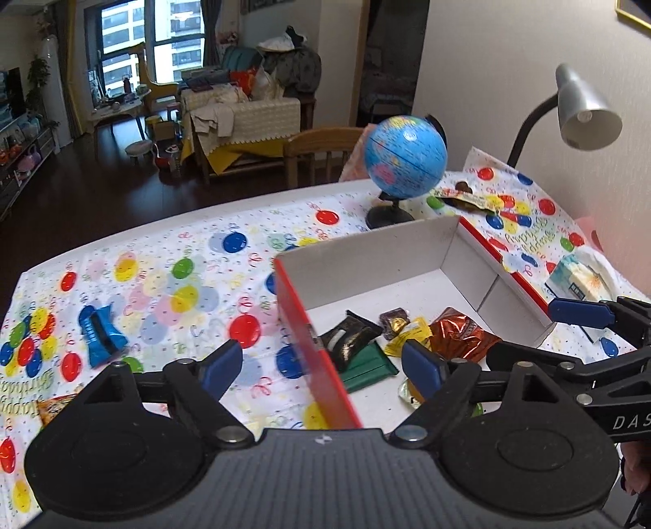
Estimate the true distance between point 363,191 and point 226,42. Answer: I'd say 4.35 m.
Estimate the true distance between point 178,121 and point 483,125. Answer: I'd say 2.72 m.
Estimate the true distance between point 226,145 and point 218,105. Answer: I'd say 0.28 m.
Distance of point 363,191 from the lens? Answer: The depth is 0.65 m.
Given point 218,105 and point 226,42, return the one closer to the camera. Answer: I'd say point 218,105.
I need to know which of point 226,145 and point 178,121 is farther from the camera. Answer: Point 178,121 is the farther one.
the depth at point 265,32? Answer: The depth is 2.35 m.
